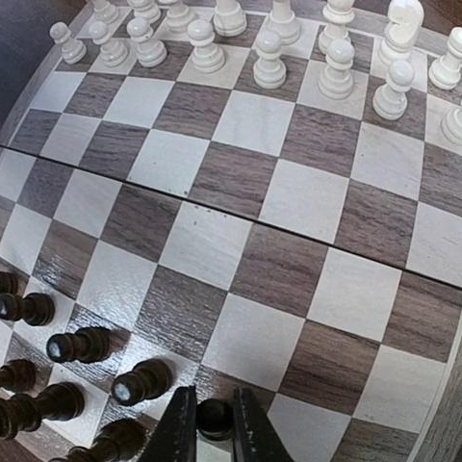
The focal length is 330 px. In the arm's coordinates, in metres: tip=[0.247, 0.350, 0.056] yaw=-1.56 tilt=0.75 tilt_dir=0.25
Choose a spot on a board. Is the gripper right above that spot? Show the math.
Board: at (252, 233)
Where the gripper would land: (214, 403)
Gap right in the image ≈ 0.013 m
Gap up in the image ≈ 0.060 m
Image right, in the arm's axes = (cos(yaw), sin(yaw)) = (cos(-1.56), sin(-1.56)) = (0.011, -1.000)
Image up, in the arm's axes = (-sin(yaw), cos(yaw)) = (1.000, 0.011)
Move = gap right · image right + gap up · image up = 0.013 · (0.011, -1.000) + 0.060 · (1.000, 0.011) = (0.060, -0.012) m
Target = tip + move = (0.247, 0.350) + (0.060, -0.012) = (0.307, 0.338) m
Distance to move = √(0.060² + (-0.012)²) = 0.061 m
Lined up (within 0.02 m)? 0.061 ≥ 0.02, so no
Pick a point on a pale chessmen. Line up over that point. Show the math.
Pale chessmen: at (391, 95)
Where the gripper would land: (214, 403)
Gap right in the image ≈ 0.077 m
Gap up in the image ≈ 0.111 m
Image right, in the arm's axes = (cos(yaw), sin(yaw)) = (cos(-1.56), sin(-1.56)) = (0.011, -1.000)
Image up, in the arm's axes = (-sin(yaw), cos(yaw)) = (1.000, 0.011)
Move = gap right · image right + gap up · image up = 0.077 · (0.011, -1.000) + 0.111 · (1.000, 0.011) = (0.112, -0.076) m
Target = tip + move = (0.247, 0.350) + (0.112, -0.076) = (0.359, 0.274) m
Distance to move = √(0.112² + (-0.076)²) = 0.135 m
Lined up before the move (within 0.02 m)? 0.135 ≥ 0.02, so no
